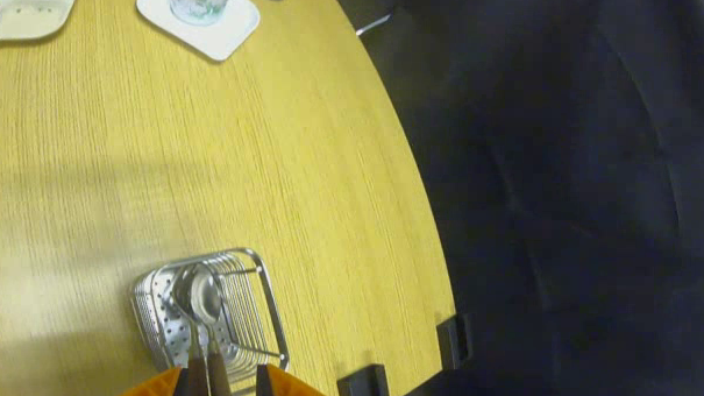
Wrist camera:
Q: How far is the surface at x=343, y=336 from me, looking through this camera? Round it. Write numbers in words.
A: thirty-eight centimetres
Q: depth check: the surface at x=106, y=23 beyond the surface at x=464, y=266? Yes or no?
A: no
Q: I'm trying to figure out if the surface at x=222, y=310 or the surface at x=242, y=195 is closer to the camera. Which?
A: the surface at x=222, y=310
